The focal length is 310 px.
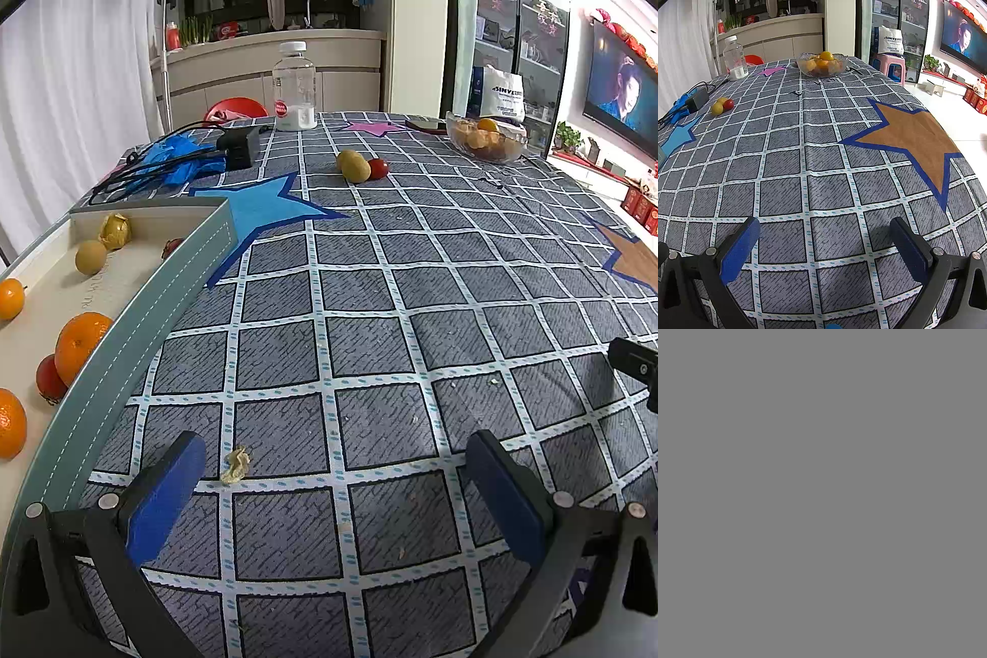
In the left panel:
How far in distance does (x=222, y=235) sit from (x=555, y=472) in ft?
0.714

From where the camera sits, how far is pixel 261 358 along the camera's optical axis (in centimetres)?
13.9

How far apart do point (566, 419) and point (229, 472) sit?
0.494 feet

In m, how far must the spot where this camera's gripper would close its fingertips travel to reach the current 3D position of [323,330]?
0.046

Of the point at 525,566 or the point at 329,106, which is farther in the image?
the point at 329,106

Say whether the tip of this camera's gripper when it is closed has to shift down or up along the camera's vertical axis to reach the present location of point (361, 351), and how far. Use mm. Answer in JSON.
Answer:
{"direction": "up", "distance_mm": 31}

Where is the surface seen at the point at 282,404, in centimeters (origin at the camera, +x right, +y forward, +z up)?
(-1.9, 12.4, -3.1)

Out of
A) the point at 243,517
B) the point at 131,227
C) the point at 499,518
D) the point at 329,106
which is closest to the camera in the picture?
the point at 499,518

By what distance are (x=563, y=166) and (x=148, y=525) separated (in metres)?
2.845

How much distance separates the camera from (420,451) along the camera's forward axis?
0.108 m

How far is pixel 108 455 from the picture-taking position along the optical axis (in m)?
0.105

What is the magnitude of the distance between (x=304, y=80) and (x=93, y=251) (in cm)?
40.3

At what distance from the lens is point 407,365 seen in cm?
13.5

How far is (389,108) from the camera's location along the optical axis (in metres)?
1.209

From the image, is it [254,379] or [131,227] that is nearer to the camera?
[254,379]

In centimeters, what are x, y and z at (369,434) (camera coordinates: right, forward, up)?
(1.5, 11.4, -4.1)

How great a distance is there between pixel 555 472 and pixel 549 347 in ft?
0.231

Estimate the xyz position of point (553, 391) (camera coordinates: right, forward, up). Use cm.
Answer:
(11.0, 12.1, -2.9)

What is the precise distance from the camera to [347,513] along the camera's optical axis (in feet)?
0.309

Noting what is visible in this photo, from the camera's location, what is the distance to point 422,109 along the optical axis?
47.50 inches

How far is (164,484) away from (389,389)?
9.3cm

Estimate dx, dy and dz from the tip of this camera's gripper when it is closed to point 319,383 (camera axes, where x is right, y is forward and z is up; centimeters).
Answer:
(-0.7, 0.1, 1.9)

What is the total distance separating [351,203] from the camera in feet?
0.778

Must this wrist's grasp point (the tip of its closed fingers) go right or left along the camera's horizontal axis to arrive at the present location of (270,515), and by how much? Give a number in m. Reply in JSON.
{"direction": "left", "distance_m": 0.023}

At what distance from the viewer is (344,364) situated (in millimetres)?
136

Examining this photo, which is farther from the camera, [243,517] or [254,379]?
[254,379]

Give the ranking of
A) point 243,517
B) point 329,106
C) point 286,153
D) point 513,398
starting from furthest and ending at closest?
point 329,106
point 286,153
point 513,398
point 243,517
